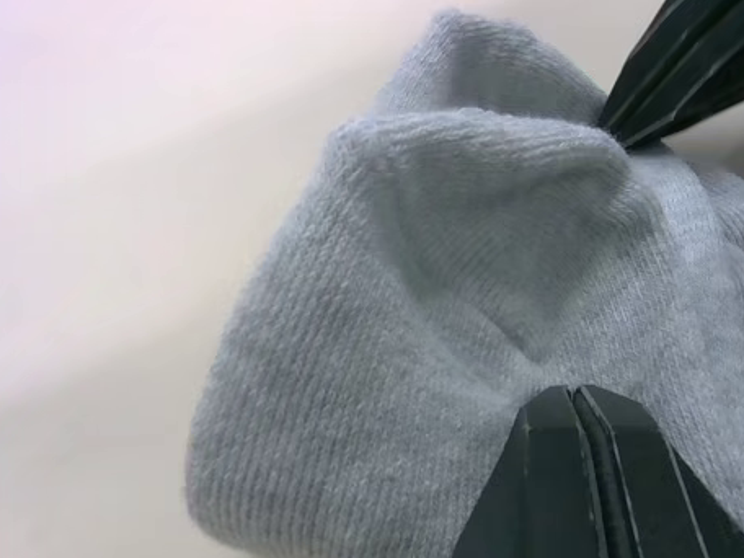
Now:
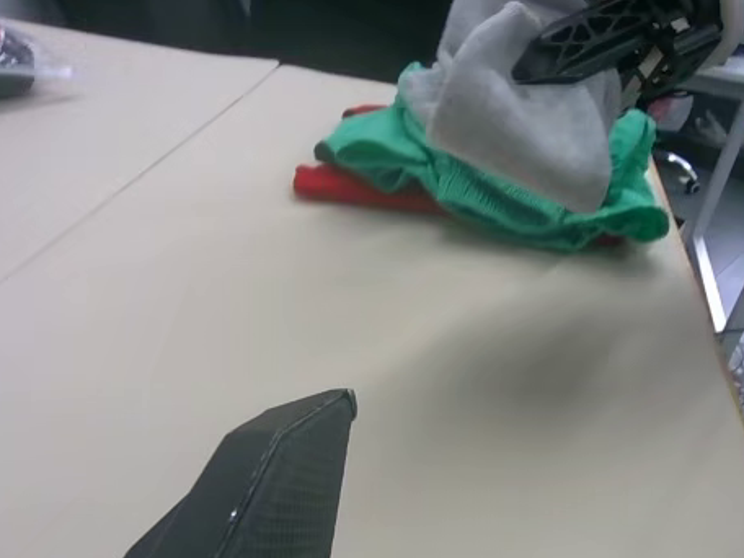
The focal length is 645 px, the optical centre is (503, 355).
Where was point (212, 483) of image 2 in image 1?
on the gripper
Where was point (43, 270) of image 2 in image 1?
out of view
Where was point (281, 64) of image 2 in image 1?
out of view
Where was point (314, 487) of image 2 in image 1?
on the gripper
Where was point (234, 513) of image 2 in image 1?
on the gripper
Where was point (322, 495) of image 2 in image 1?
on the gripper
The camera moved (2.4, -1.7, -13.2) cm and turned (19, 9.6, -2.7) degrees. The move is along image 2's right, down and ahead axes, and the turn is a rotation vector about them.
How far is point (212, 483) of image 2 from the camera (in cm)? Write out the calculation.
Same point in image 1: it moves with the camera, so can't triangulate
Depth by eye: about 6.6 cm
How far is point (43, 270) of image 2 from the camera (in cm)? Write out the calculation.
Same point in image 1: out of view, so can't triangulate
Depth by eye: about 32.9 cm
